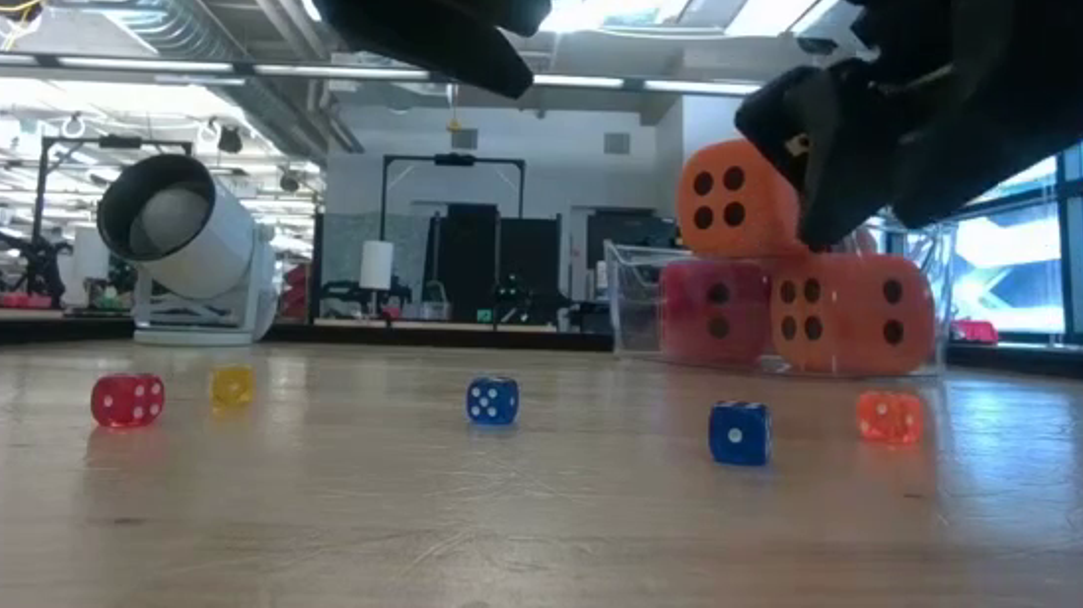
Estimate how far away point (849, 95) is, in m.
0.252
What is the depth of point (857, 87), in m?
0.259
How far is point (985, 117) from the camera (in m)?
0.189
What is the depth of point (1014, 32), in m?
0.187
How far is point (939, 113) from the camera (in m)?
0.196
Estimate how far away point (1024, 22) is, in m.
0.188
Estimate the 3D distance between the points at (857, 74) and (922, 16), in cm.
2.8
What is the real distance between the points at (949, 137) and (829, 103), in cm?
6.7
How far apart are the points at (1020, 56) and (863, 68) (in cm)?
6.6
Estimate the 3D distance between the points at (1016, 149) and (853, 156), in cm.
5.7
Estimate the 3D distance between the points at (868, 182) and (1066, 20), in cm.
7.5
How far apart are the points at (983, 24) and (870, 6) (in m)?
0.075
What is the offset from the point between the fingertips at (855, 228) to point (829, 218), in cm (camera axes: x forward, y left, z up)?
2.1, -0.2, 0.4
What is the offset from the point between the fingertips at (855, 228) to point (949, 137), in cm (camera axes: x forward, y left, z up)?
-2.1, -1.7, 2.6
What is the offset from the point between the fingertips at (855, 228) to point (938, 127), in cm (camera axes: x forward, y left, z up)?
-1.5, -1.7, 3.0
